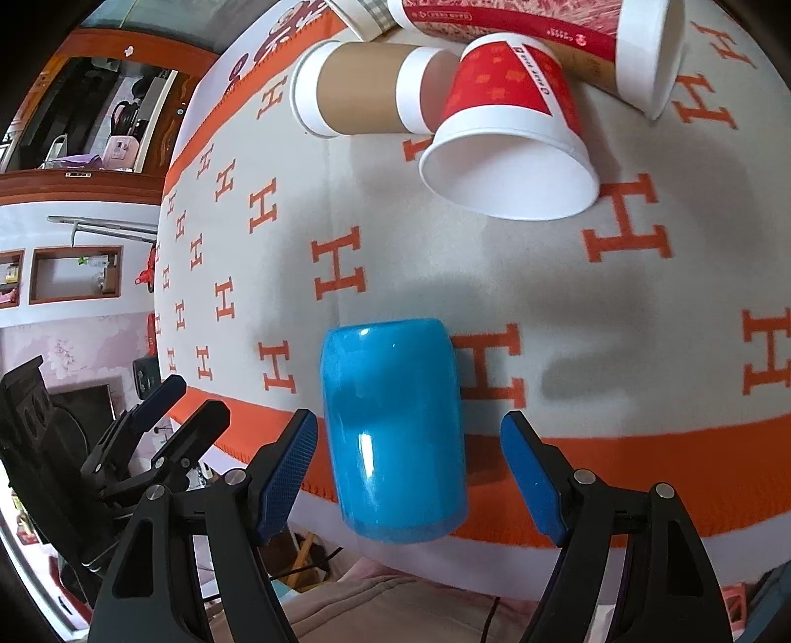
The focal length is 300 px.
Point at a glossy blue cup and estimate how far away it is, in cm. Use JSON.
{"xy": [392, 425], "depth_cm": 12.6}
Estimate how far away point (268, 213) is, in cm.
24.0
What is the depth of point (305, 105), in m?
0.134
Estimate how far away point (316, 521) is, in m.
0.248
